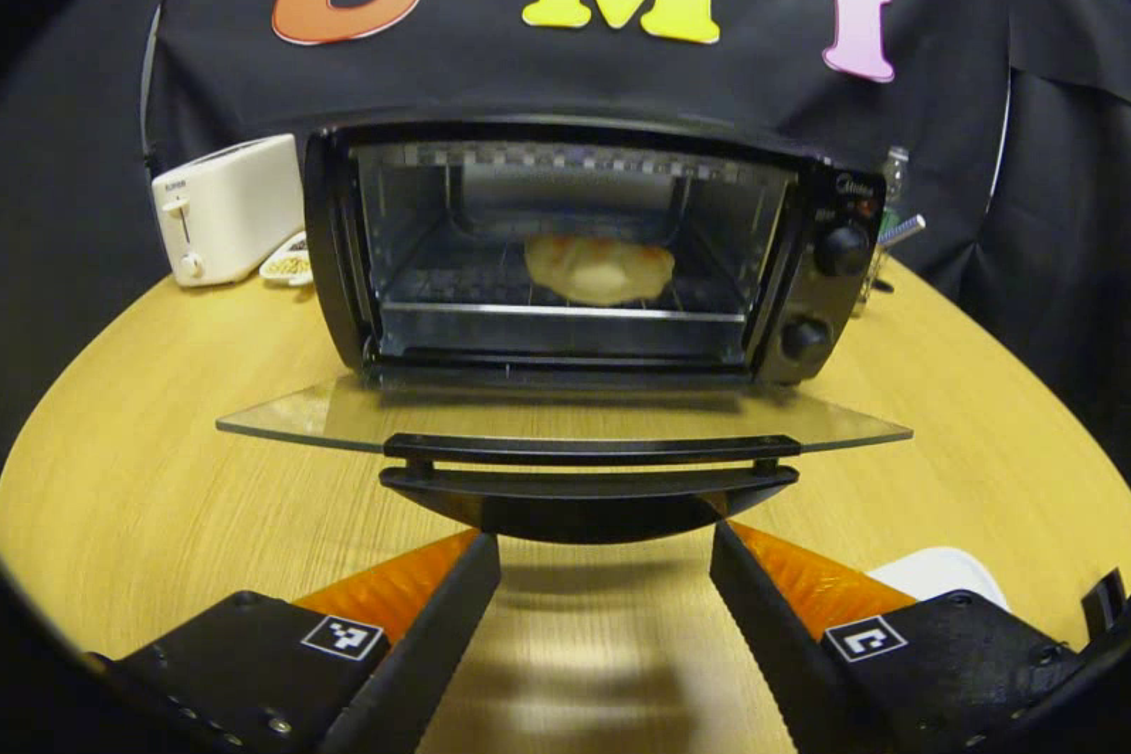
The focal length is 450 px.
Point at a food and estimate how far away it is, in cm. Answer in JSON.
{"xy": [598, 271], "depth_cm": 26.3}
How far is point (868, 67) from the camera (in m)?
0.589
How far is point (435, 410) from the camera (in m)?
0.265
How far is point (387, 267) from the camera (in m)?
0.252
